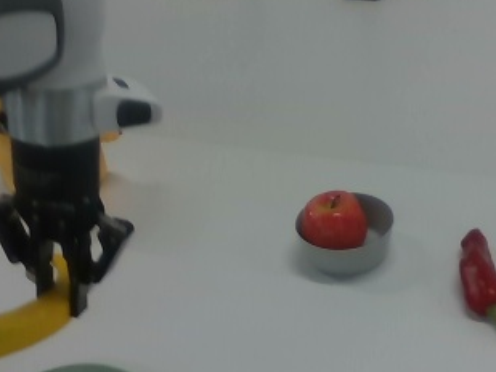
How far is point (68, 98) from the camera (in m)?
0.77
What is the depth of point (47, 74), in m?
0.76
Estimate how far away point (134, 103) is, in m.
0.81
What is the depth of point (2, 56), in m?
0.69
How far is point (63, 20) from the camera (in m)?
0.74
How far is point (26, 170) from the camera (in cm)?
80.6
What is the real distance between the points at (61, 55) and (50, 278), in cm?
23.9
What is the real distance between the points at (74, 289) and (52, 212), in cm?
7.6
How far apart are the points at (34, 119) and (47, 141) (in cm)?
2.8
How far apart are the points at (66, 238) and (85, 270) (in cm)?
3.8
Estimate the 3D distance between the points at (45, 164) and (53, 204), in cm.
5.6
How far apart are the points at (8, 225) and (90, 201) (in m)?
0.09
